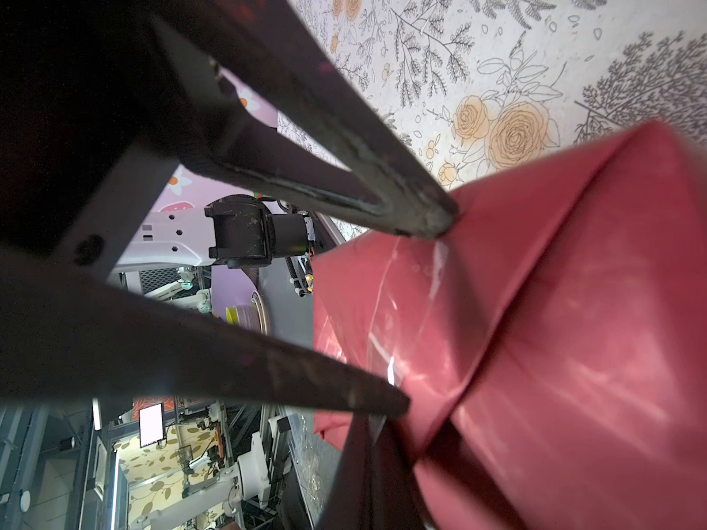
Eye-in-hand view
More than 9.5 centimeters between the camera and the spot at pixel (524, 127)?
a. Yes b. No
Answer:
a
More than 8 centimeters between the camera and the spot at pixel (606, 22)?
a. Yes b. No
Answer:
a
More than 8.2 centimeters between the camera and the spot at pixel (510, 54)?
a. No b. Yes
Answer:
b
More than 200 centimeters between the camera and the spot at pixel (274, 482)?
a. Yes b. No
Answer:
b
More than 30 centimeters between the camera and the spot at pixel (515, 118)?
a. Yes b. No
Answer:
b
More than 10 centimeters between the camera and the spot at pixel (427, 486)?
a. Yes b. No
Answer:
b
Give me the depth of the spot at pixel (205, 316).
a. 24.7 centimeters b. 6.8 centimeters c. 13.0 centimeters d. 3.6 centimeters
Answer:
d
